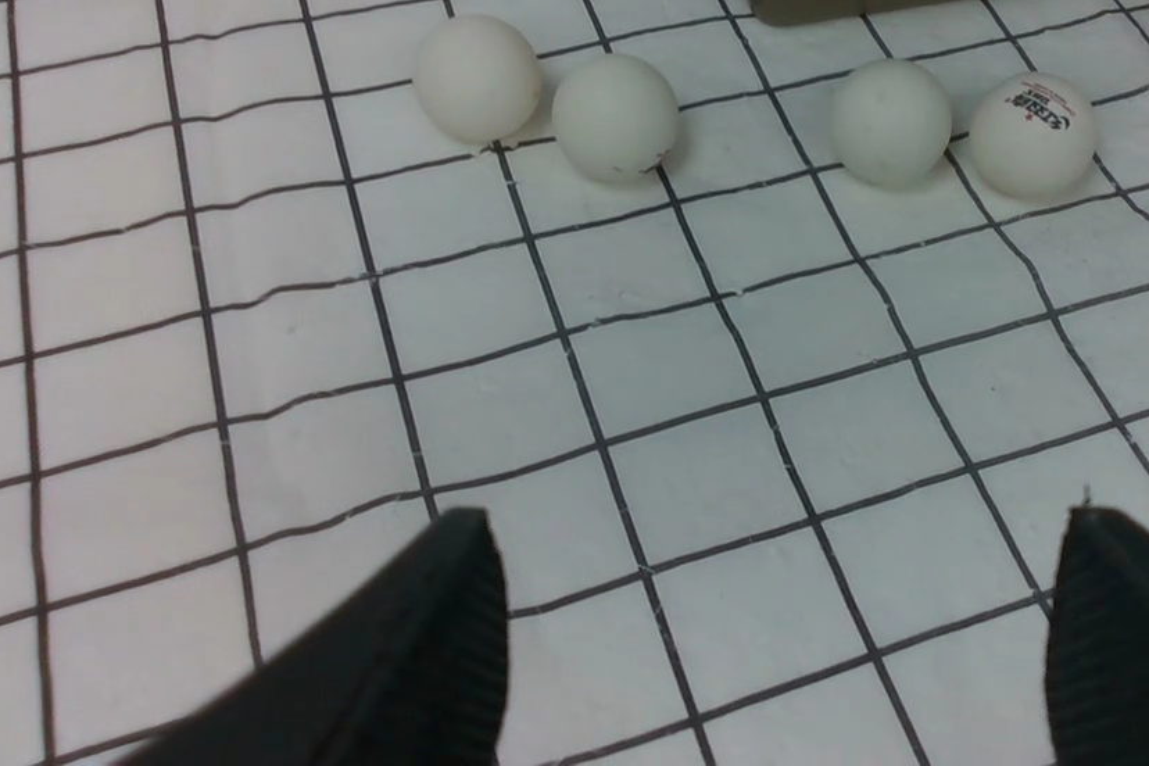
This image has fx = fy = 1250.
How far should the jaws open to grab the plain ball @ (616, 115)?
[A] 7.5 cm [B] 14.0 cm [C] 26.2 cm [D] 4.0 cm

D

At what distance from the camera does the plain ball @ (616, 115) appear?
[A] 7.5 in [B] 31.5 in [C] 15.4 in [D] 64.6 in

C

